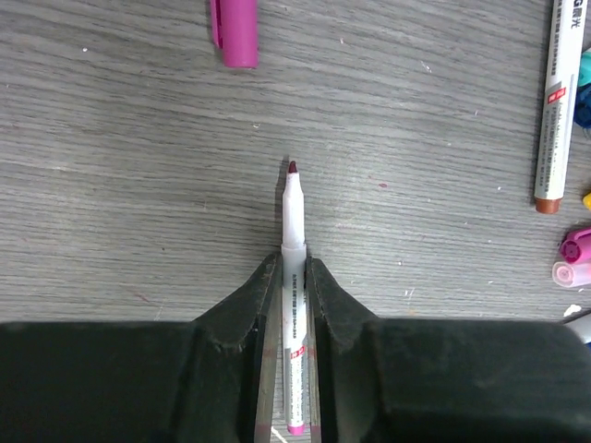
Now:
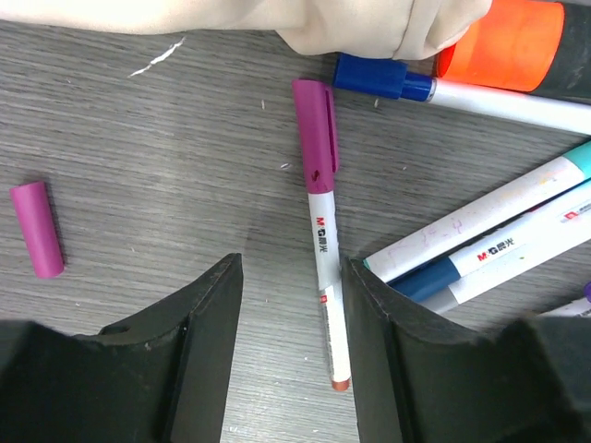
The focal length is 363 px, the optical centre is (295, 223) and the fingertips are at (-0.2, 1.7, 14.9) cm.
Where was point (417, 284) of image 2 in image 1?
out of view
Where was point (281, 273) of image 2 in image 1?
[496, 75]
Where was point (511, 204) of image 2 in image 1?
out of view
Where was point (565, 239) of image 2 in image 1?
out of view
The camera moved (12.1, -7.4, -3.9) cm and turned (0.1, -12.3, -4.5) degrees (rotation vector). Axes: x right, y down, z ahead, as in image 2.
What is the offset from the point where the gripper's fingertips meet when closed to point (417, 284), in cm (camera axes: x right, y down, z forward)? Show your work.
Match in image 1: out of view, so can't triangulate
Depth by eye: about 15.2 cm
Right of the camera = (x - centre x) * depth / focal length = (417 - 295) * 15.2 / 363 = 5.1 cm
Down from the camera = (y - centre y) * depth / focal length = (284 - 223) * 15.2 / 363 = 2.6 cm
From the fingertips = (right, down, depth) - fingertips = (5.1, 2.6, 15.2) - (-0.2, 1.7, 14.9) = (5.3, 0.9, 0.3) cm
Would closing now pinch that exact spot? no
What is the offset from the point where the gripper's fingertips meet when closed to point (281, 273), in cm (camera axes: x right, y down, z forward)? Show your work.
Match in image 1: (496, 75)
Lens distortion: small
Without the rotation = (496, 75) rotated by (-0.1, 12.3, 4.5) degrees = (627, 73)
Parallax in x = 627 - 281 = 346 px
Pixels from centre = 627 - 295 = 332 px
Depth = (focal length * move right - pixels from centre * move ahead) / parallax = (363 * 12.1 - 332 * (-3.9)) / 346 = (4392.3 - (-1294.8)) / 346 = 5687.1 / 346 = 16.4 cm
Right of the camera = (x - centre x) * depth / focal length = (281 - 295) * 16.4 / 363 = -0.6 cm
Down from the camera = (y - centre y) * depth / focal length = (273 - 223) * 16.4 / 363 = 2.3 cm
From the fingertips = (right, down, depth) - fingertips = (-0.6, 2.3, 16.4) - (-0.2, 1.7, 14.9) = (-0.4, 0.6, 1.5) cm
Would closing now pinch that exact spot? maybe
